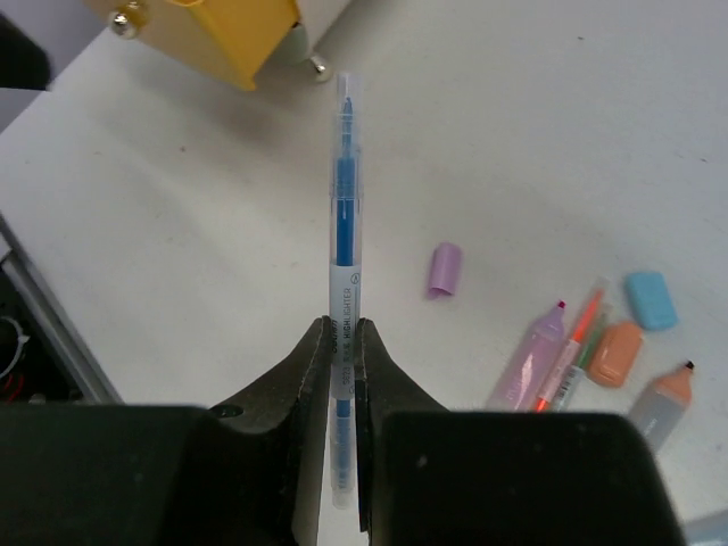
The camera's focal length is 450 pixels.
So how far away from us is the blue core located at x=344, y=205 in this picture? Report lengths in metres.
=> It's roughly 0.134 metres from the lens.
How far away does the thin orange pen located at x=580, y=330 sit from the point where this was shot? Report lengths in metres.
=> The depth is 0.326 metres.
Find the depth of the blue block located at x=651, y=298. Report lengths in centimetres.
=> Estimated at 30.9 centimetres.
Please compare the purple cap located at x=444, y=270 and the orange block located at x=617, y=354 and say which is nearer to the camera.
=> It looks like the orange block is nearer.
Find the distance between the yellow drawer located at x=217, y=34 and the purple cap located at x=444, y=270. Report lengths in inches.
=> About 9.2 inches.
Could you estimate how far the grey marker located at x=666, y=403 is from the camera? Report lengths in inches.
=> About 11.5 inches.
